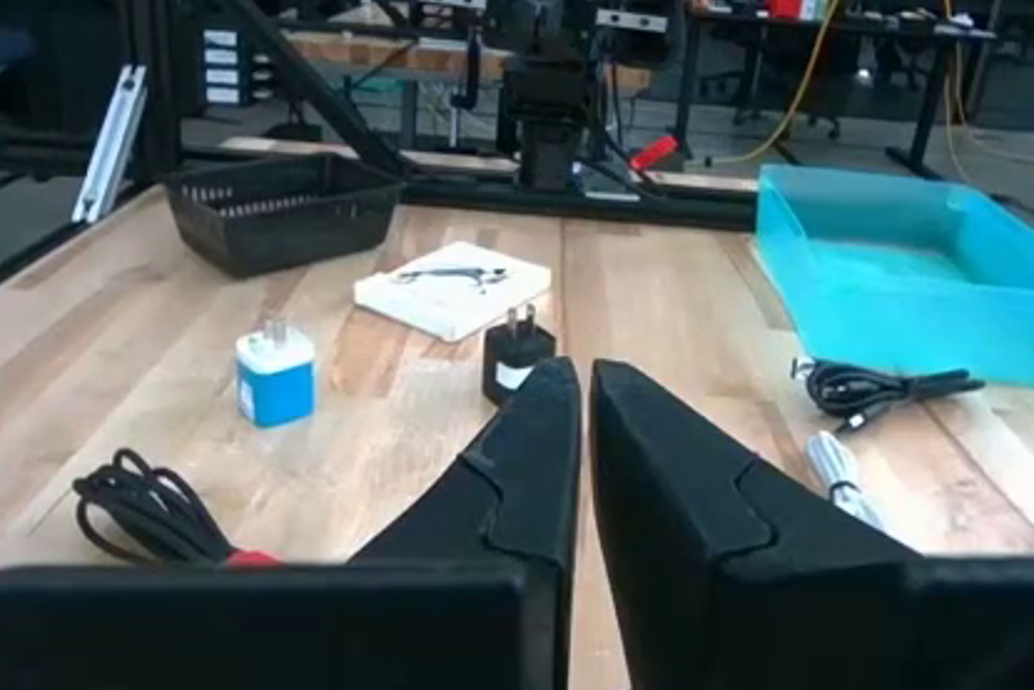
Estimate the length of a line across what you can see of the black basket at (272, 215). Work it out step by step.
Actual size ≈ 15.9 cm
Edge pixels: (180, 228), (395, 202)
Size in the image = √((395 − 180)² + (228 − 202)²) = 217 px
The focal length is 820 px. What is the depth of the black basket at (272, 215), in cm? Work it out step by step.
Depth = focal length × actual size / size in the image = 820 × 15.9 / 217 = 60.1 cm
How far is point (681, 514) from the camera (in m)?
0.070
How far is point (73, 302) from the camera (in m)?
0.512
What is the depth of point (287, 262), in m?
0.588
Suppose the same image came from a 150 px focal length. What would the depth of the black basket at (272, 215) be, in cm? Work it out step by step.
Depth = focal length × actual size / size in the image = 150 × 15.9 / 217 = 11.0 cm
